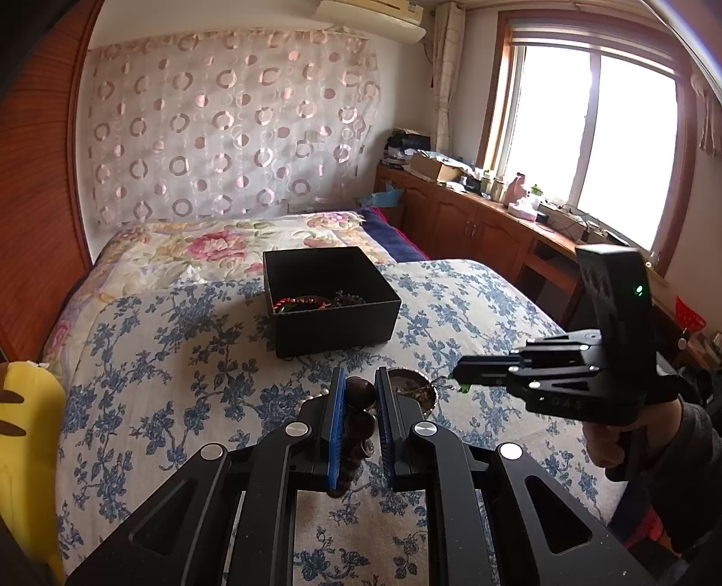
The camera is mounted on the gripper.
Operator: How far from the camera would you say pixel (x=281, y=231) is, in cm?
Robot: 123.3
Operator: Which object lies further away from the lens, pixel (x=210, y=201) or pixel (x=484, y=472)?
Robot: pixel (x=210, y=201)
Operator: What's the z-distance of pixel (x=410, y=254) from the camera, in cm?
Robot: 121.2
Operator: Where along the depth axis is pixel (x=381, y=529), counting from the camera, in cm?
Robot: 14.8
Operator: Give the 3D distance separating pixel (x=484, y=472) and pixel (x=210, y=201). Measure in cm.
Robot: 219.4
